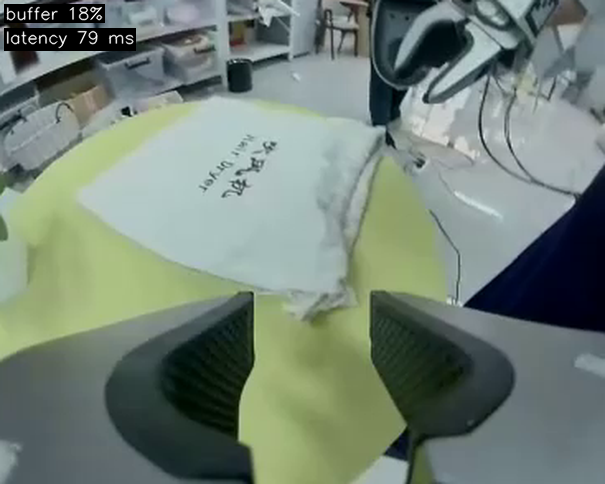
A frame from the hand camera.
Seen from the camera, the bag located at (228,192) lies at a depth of 24 cm.
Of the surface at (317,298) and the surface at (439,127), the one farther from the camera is the surface at (439,127).
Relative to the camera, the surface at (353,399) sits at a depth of 16 cm.
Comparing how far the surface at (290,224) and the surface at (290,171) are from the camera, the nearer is the surface at (290,224).
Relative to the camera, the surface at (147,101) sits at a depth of 139 cm.
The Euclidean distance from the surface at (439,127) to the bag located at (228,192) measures 189 cm.
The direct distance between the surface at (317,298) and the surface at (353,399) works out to 7 cm.
